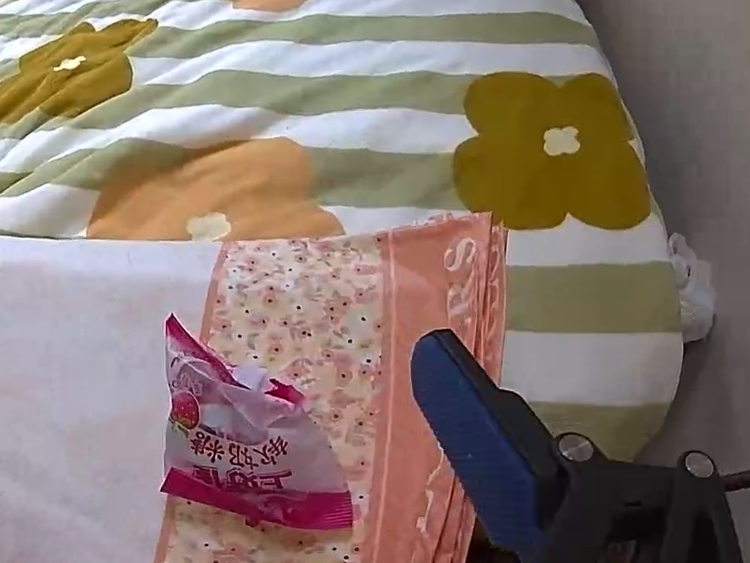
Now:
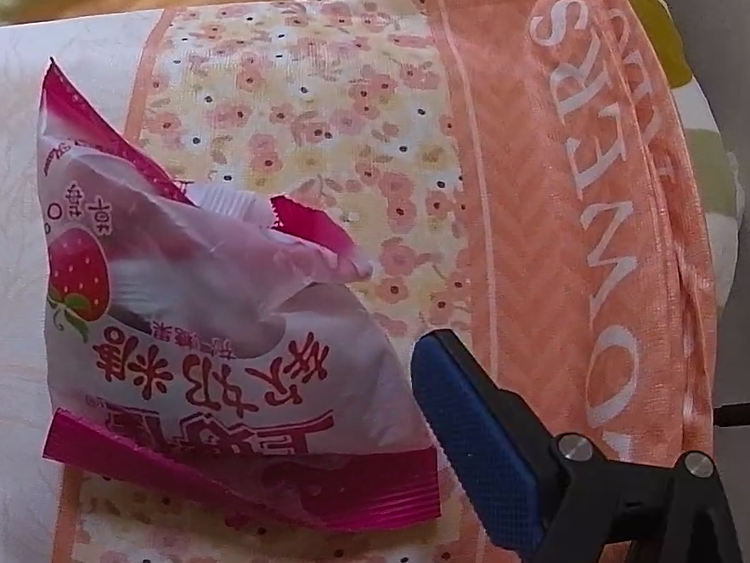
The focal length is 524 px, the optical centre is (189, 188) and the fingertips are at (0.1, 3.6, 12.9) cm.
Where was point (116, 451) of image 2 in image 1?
[198, 487]
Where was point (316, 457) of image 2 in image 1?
[288, 492]
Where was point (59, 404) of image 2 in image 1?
[171, 465]
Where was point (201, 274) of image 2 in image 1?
[237, 410]
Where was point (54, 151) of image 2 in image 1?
[175, 358]
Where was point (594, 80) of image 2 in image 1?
[467, 298]
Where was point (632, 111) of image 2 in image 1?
[484, 319]
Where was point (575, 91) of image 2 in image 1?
[458, 303]
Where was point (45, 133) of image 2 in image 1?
[170, 347]
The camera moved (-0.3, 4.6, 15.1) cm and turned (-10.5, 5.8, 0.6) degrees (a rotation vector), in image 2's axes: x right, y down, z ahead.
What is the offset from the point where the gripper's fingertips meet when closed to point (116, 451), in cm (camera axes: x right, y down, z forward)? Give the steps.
Same point in image 1: (198, 487)
Lens distortion: too large to triangulate
Depth by eye ≈ 11.0 cm
Right of the camera ≈ -1.7 cm
Down from the camera ≈ 6.1 cm
Offset = (right, down, depth) - fingertips = (-1.7, 6.1, 11.0) - (0.1, 3.6, 12.9) = (-1.8, 2.5, -1.9) cm
Between the fingers? no
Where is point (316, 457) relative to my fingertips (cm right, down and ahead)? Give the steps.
Same point in image 1: (288, 492)
Lens distortion: too large to triangulate
Depth by eye ≈ 11.0 cm
Right of the camera ≈ 3.0 cm
Down from the camera ≈ 6.4 cm
Offset = (right, down, depth) - fingertips = (3.0, 6.4, 11.0) - (0.1, 3.6, 12.9) = (2.9, 2.8, -1.9) cm
Between the fingers? no
